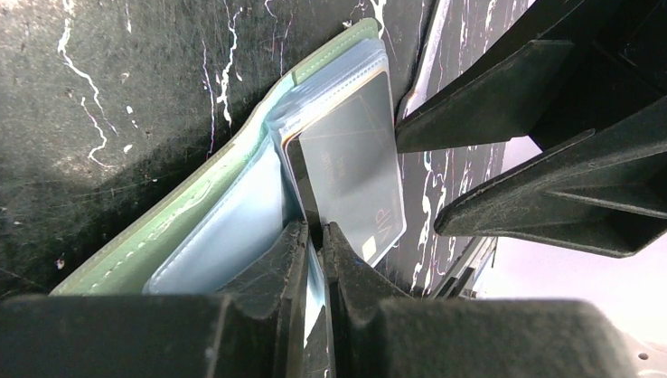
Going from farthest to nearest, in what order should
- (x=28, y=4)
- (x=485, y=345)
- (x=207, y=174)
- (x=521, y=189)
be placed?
(x=521, y=189) → (x=207, y=174) → (x=28, y=4) → (x=485, y=345)

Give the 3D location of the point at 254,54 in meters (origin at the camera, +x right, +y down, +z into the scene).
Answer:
(-0.025, -0.042, 0.121)

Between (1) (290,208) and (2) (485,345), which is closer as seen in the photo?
(2) (485,345)

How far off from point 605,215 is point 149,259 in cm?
16.2

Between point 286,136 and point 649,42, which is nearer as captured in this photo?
point 286,136

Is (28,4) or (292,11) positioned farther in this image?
(292,11)

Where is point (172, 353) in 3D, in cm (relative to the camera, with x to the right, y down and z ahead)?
(-1.3, 1.3, 3.1)

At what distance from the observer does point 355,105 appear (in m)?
0.140

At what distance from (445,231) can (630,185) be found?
0.217 ft

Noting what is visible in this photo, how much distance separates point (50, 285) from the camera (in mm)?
82

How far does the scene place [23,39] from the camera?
7.0 cm

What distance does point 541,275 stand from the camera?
0.686 meters

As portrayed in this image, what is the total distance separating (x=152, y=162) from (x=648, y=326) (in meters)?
0.774

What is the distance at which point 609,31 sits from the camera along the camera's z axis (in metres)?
0.152

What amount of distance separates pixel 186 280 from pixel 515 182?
0.104 m

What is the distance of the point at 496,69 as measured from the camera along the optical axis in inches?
6.01

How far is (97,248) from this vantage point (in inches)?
3.53

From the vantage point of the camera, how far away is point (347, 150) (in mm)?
144

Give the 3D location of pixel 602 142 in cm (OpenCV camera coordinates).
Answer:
(8.1, -1.4, 11.9)

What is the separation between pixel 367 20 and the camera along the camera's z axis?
0.160 metres

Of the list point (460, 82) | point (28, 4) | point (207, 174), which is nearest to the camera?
point (28, 4)

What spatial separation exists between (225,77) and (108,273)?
6.2cm

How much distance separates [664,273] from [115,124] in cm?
74.9
